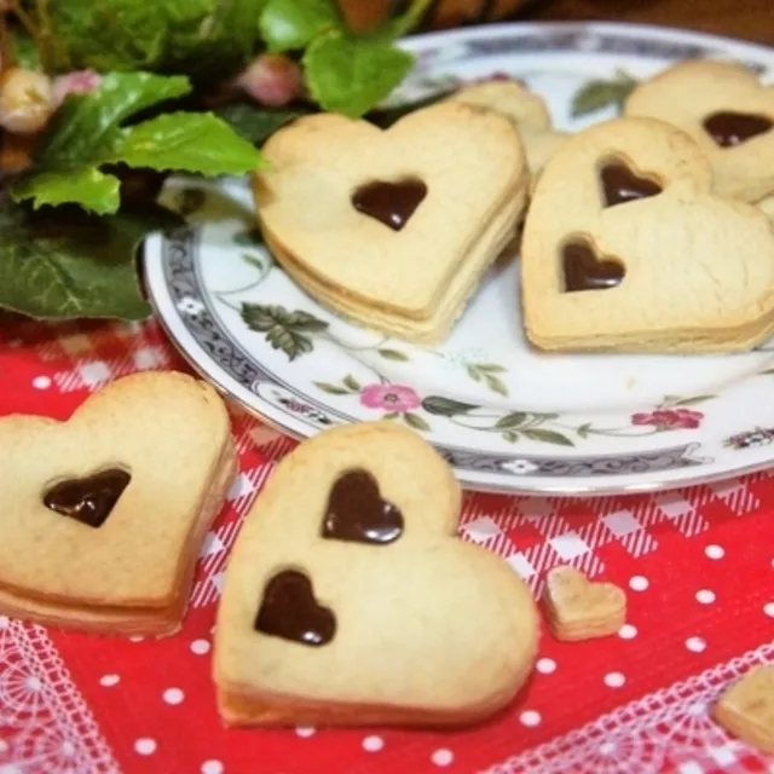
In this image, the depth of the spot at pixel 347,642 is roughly 0.34 m.
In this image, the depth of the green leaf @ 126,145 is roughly 0.42 m.
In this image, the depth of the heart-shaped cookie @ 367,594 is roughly 0.34 m.
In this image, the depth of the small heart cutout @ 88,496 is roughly 0.36 m.
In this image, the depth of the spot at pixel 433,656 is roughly 0.33 m.
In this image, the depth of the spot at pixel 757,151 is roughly 0.44 m.
